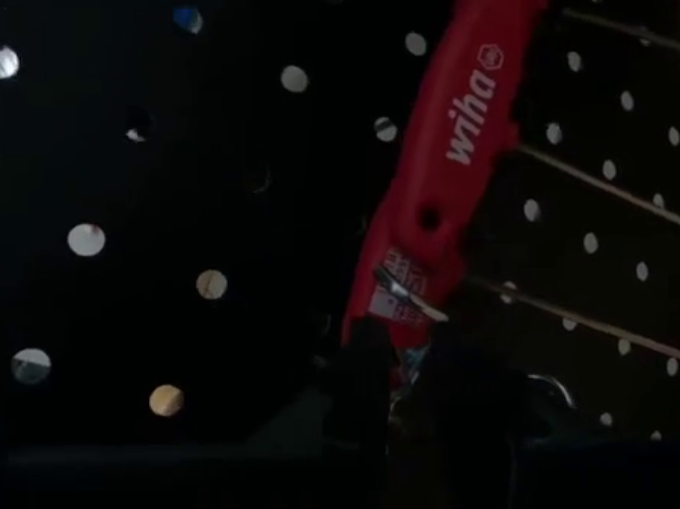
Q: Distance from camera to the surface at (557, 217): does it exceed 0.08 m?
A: Yes.
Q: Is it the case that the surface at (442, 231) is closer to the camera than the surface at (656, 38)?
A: Yes.
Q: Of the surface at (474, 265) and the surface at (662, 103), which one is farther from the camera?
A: The surface at (662, 103).
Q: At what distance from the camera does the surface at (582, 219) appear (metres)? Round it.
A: 0.18 m.
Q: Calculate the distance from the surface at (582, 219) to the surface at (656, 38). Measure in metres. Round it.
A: 0.09 m.
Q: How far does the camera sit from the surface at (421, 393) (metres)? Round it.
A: 0.15 m.
